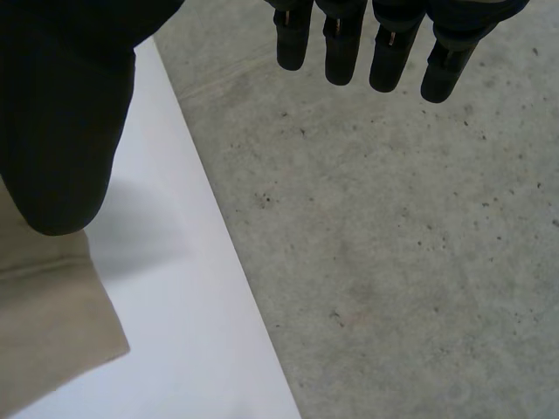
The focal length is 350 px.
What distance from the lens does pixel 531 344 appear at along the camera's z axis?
47.8 centimetres

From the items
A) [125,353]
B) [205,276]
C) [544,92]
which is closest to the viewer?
[125,353]

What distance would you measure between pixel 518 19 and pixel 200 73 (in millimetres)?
478

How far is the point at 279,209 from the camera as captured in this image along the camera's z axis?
21.04 inches

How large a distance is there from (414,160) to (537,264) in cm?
22.4

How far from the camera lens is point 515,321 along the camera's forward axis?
48.2 cm

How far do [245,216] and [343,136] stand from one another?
0.194m

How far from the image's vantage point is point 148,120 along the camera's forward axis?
400 mm

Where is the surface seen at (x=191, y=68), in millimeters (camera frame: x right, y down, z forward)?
(-139, -226, 560)

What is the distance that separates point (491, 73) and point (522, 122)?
0.273ft

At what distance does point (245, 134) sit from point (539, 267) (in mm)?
468

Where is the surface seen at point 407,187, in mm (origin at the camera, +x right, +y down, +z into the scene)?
(193, -29, 507)

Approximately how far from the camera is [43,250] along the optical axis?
0.574ft

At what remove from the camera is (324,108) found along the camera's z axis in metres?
0.527

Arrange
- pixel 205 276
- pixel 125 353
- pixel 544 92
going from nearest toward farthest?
1. pixel 125 353
2. pixel 205 276
3. pixel 544 92

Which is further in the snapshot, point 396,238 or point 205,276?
point 396,238

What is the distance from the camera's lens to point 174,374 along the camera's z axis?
248 millimetres

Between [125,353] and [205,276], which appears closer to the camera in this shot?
[125,353]

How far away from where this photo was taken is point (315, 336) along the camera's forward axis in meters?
0.522

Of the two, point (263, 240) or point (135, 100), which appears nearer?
point (135, 100)

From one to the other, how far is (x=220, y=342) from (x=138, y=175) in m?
0.183

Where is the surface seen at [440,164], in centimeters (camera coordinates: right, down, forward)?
(24.0, -6.2, 50.1)

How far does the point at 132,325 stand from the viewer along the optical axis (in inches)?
8.86
